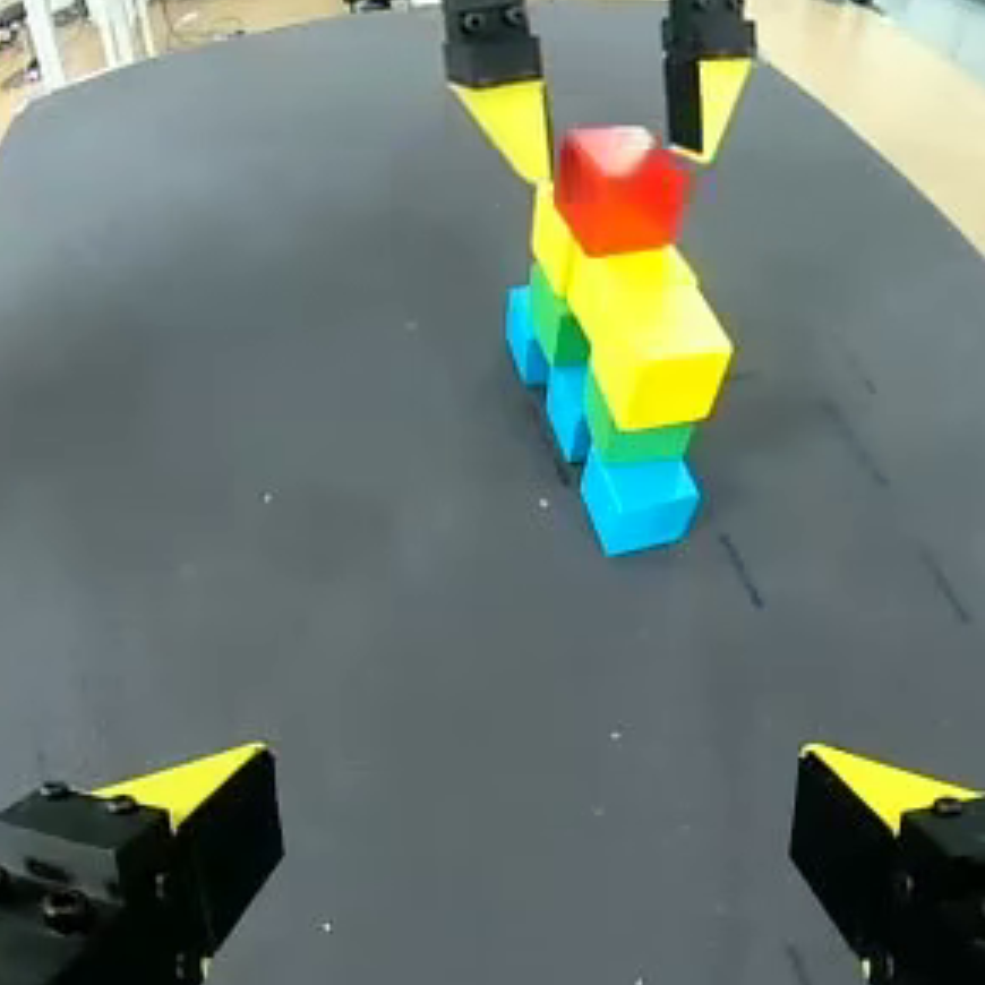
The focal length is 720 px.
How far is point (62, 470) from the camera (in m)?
0.25
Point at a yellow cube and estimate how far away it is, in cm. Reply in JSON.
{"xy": [664, 344], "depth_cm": 19.2}
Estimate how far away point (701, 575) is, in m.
0.26
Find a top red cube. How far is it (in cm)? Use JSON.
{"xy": [619, 181], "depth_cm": 19.0}
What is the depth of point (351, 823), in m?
0.20
